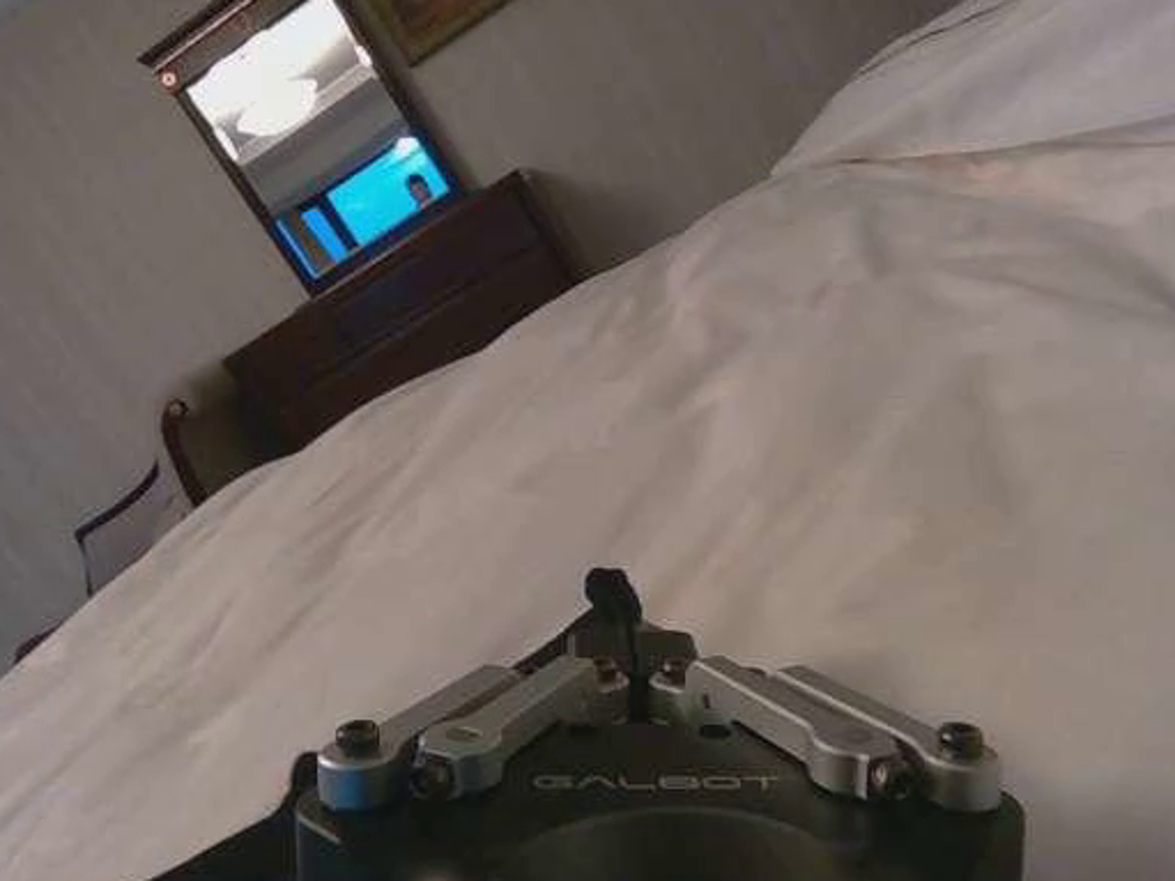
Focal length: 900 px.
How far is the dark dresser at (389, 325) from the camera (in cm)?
298.2
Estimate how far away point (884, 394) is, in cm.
36.7
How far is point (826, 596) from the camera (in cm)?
27.6
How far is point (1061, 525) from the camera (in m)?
0.242
